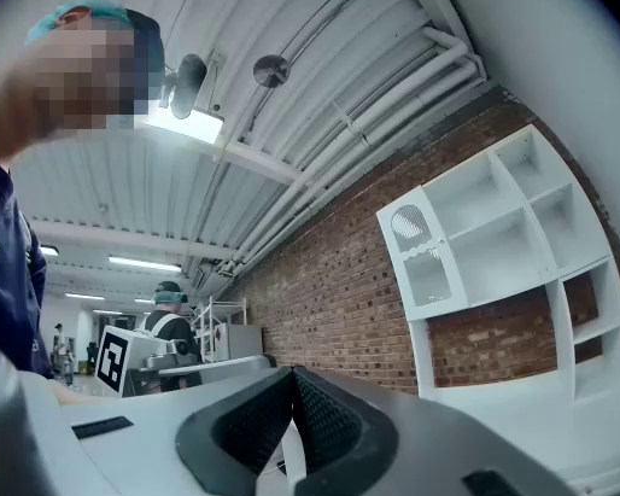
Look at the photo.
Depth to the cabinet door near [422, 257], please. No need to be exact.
The z-distance from the camera to the cabinet door near [422, 257] is 0.8 m.
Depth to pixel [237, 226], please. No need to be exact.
The z-distance from the camera to pixel [237, 226] is 2.6 m.
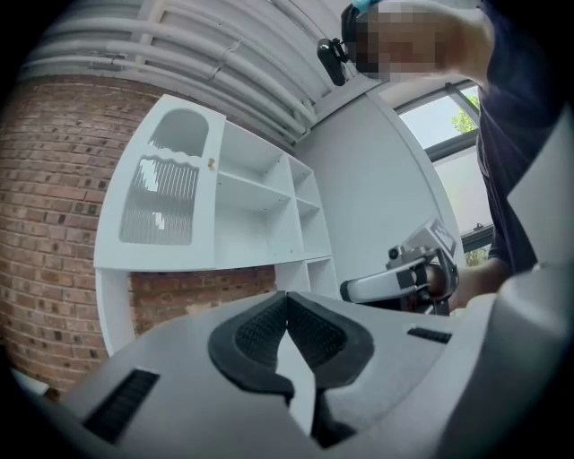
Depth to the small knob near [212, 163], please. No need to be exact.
The z-distance from the camera to the small knob near [212, 163] is 0.4 m.
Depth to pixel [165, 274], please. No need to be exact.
The z-distance from the camera to pixel [165, 274] is 0.4 m.
